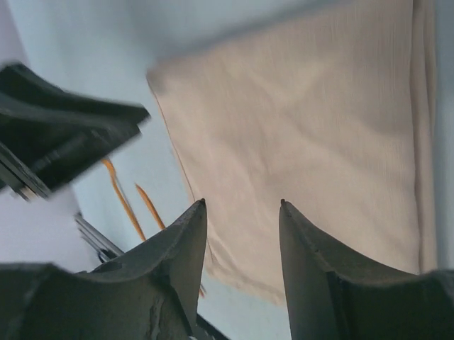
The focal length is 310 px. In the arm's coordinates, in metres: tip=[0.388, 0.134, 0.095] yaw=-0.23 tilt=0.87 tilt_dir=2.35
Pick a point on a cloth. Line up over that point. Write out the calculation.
Cloth: pixel (296, 108)
Where the gripper would land: (330, 156)
Offset right in the image ≈ -0.028 m
Offset up in the image ≈ 0.027 m
Image right, in the arm's axes = (cos(yaw), sin(yaw)) = (cos(-0.23), sin(-0.23)) = (0.974, -0.228)
Image up, in the arm's axes = (-sin(yaw), cos(yaw)) = (0.228, 0.974)
Move = offset right * image right + offset up * image up = -0.028 * (0.974, -0.228) + 0.027 * (0.228, 0.974) = (-0.021, 0.033) m
New position = tip + move = (0.388, 0.134) + (-0.021, 0.033) = (0.367, 0.167) m
Distance to move = sqrt((-0.021)^2 + 0.033^2) = 0.039 m
Lined up to begin with (within 0.02 m)? 0.039 >= 0.02, so no
